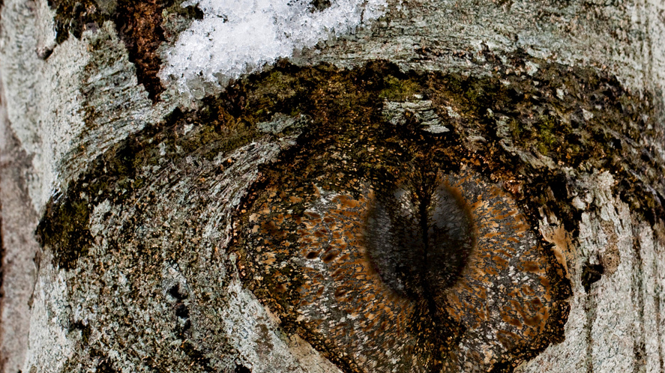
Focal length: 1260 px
- the knot in tree near (x=399, y=254) width across: 10.0 centimetres
- the brown knot center span across: 3.4 centimetres
- the brown knot center depth value: 39.3 centimetres
